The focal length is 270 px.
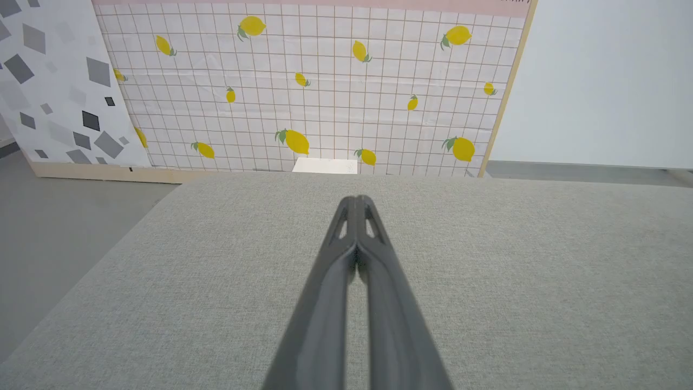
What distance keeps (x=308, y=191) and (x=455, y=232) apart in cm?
21.5

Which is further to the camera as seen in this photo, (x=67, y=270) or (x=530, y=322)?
(x=67, y=270)

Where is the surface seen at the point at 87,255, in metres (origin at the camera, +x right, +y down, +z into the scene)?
(-0.800, 0.221, 0.800)

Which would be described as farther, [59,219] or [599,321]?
[59,219]

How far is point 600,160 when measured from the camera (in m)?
1.149

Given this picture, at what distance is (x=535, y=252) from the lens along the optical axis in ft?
0.973

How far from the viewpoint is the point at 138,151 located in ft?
3.282

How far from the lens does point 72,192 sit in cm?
102.6

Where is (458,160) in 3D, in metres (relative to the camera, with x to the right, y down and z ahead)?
(0.413, -0.091, 0.967)

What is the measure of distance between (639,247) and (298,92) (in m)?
0.846

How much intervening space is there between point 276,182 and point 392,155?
61.0 centimetres

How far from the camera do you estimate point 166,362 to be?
7.91 inches

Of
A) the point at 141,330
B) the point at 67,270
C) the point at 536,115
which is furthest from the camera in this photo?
the point at 536,115

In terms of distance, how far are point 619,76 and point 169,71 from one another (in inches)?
63.74

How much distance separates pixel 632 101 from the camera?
1014 millimetres

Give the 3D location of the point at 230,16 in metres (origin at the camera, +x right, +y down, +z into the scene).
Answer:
(-0.326, -0.483, 0.754)

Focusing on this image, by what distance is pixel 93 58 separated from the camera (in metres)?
0.814

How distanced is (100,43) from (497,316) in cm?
118.8

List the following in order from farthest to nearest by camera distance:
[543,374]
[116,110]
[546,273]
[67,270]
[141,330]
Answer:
[116,110] > [67,270] > [546,273] > [141,330] > [543,374]

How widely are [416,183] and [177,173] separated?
39.16 inches

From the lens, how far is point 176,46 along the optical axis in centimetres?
79.7

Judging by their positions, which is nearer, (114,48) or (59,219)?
(114,48)

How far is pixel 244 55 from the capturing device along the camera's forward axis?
810mm
